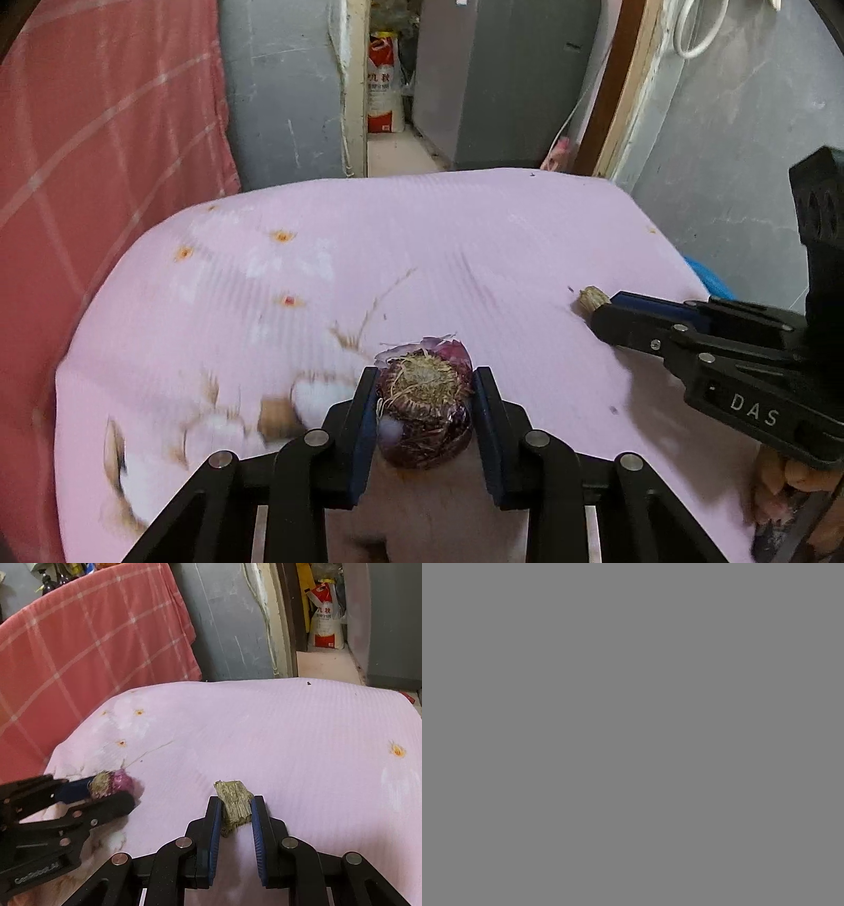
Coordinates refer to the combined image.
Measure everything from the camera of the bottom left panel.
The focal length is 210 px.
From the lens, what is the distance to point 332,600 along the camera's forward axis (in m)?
0.994

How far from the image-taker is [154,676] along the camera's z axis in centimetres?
48.4

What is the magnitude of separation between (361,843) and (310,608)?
4.989 ft

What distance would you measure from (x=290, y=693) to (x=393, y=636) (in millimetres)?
907

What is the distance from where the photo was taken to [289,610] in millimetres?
558

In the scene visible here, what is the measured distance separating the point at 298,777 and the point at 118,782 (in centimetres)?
13.1

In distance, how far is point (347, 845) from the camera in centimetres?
7.9

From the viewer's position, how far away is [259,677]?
0.677 metres

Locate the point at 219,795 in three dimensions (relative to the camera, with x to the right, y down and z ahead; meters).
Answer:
(0.005, 0.039, 0.128)

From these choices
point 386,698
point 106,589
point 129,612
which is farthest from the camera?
point 129,612

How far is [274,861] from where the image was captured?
0.064 m

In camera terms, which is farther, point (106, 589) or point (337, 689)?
point (106, 589)

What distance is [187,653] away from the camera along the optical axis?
56.6 cm

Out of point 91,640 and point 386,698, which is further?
point 91,640

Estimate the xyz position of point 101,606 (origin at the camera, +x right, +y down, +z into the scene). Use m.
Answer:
(-0.218, -0.250, 0.312)

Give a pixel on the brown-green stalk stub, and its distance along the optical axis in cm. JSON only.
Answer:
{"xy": [234, 804], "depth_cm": 11.8}

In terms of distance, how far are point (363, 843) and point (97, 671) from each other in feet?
1.454

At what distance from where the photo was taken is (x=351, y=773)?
4.16 inches
